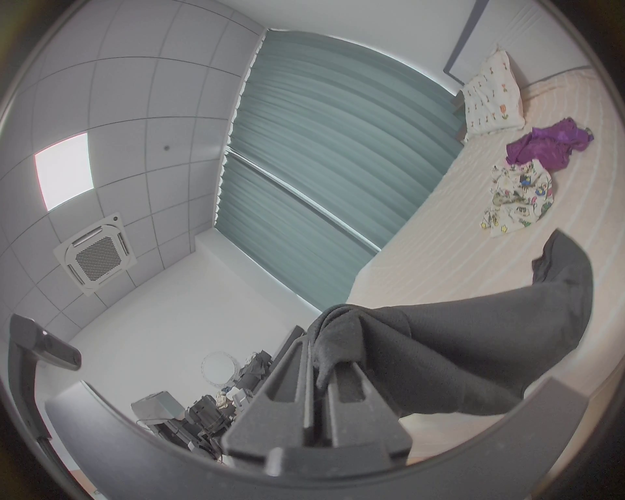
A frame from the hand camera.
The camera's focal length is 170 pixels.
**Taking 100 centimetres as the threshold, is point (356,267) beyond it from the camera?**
yes

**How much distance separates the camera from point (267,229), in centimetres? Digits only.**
250.2

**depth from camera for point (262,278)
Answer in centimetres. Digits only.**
284.0

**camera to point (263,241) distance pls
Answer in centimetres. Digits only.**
266.4

